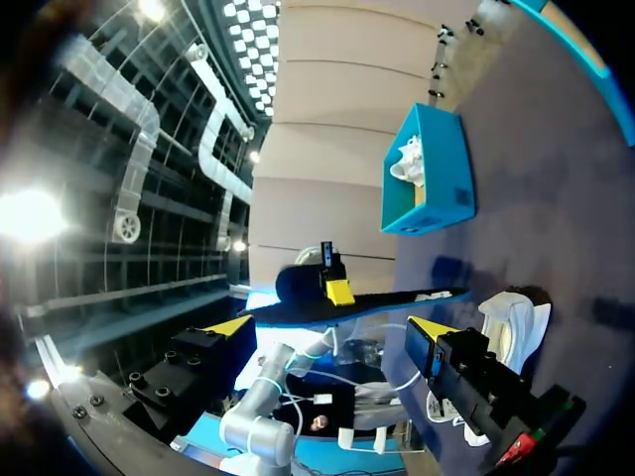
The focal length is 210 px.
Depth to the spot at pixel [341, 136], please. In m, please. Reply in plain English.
The camera sees the spot at pixel [341, 136] at a depth of 2.02 m.

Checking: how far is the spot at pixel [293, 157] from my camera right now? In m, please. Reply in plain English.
The camera sees the spot at pixel [293, 157] at a depth of 1.91 m.

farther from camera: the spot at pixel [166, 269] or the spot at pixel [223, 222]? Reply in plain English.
Of the two, the spot at pixel [166, 269] and the spot at pixel [223, 222], the farther is the spot at pixel [223, 222].

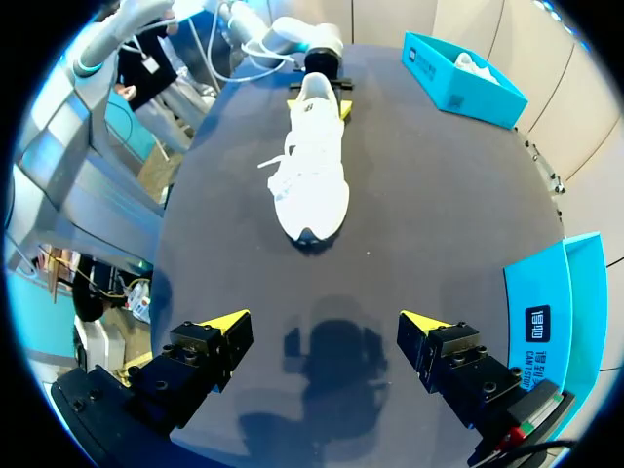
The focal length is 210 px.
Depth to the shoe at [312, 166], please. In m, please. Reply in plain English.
The camera sees the shoe at [312, 166] at a depth of 0.24 m.

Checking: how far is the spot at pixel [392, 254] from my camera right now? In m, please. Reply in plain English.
The camera sees the spot at pixel [392, 254] at a depth of 0.28 m.

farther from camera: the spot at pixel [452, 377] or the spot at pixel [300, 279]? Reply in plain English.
Of the two, the spot at pixel [452, 377] and the spot at pixel [300, 279], the farther is the spot at pixel [300, 279].

